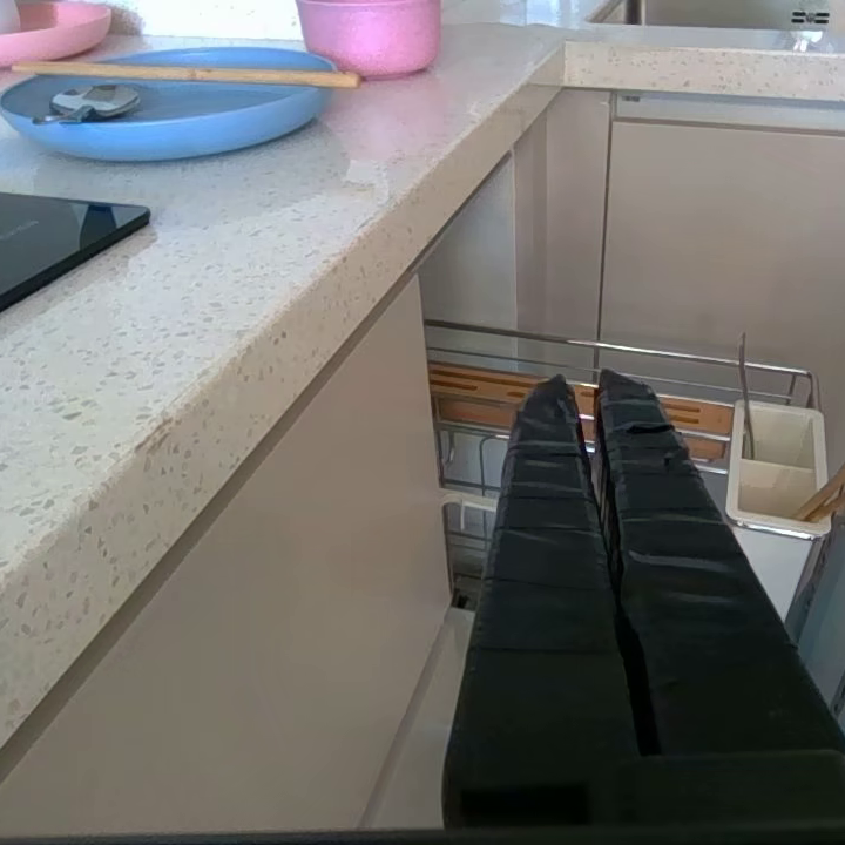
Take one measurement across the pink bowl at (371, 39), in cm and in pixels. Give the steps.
True size ~ 10.2 cm
Endpoints: (304, 39), (439, 39)
Size in pixels = 439 - 304 = 135 px
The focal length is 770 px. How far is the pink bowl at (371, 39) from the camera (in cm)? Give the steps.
Depth = focal length * true size / size in pixels = 770 * 10.2 / 135 = 58.2 cm
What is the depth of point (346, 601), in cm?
45.4
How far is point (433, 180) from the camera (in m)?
0.42
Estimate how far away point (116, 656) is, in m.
0.26
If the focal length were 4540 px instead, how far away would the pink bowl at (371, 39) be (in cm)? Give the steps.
Depth = focal length * true size / size in pixels = 4540 * 10.2 / 135 = 343.0 cm
